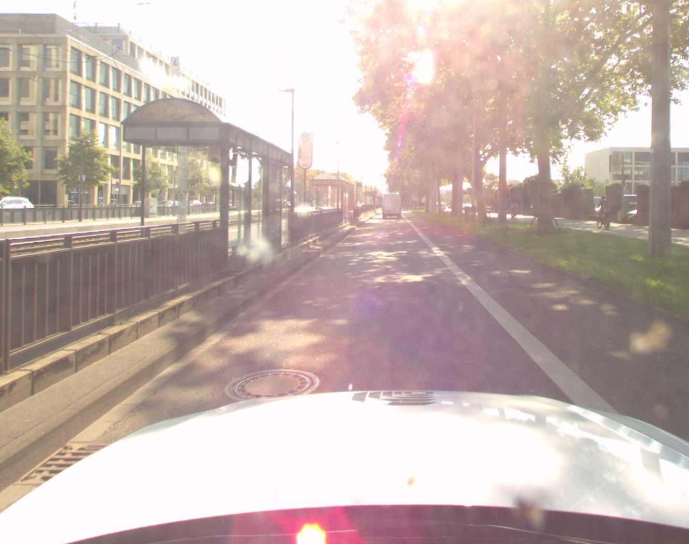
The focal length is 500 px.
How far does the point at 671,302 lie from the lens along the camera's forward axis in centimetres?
632

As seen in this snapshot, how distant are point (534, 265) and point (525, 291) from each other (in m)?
3.39

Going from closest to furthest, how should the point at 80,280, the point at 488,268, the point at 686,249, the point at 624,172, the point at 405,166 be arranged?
the point at 80,280, the point at 488,268, the point at 686,249, the point at 624,172, the point at 405,166

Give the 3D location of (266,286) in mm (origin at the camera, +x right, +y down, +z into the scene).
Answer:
(-1302, 224, 8951)

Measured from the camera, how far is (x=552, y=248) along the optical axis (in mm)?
12971

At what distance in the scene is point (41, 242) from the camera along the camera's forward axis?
63.1ft

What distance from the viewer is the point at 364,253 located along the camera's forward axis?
14895mm

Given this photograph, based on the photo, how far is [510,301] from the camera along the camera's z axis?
7.48m

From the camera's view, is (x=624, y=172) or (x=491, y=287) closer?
(x=491, y=287)

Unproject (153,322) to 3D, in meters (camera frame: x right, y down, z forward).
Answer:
(-2.11, 0.52, 5.95)

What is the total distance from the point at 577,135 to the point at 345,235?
16.7 metres

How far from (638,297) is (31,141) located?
210 ft

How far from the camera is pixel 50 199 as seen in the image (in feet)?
199

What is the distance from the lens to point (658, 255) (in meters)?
12.1

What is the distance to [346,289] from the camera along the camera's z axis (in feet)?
29.1

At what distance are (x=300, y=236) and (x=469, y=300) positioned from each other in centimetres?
857

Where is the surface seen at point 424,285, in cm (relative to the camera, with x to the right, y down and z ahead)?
(145, 23, 901)

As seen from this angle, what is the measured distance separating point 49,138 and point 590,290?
62.0 metres

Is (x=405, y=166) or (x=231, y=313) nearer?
(x=231, y=313)

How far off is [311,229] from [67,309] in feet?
42.7

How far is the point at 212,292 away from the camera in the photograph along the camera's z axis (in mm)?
7653

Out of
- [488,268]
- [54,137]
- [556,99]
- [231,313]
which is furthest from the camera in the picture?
[54,137]
